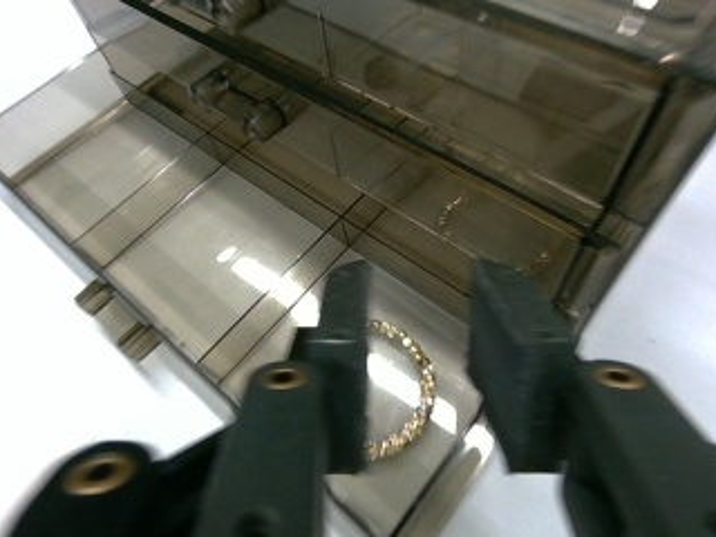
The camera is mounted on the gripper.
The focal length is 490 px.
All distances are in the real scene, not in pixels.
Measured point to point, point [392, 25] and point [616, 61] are 4 cm apart.
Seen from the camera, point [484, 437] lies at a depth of 14 cm.
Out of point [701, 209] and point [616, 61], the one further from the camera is point [701, 209].
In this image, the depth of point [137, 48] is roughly 19 cm.
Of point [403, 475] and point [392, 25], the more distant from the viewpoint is point [403, 475].
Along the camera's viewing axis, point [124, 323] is 15 cm out.
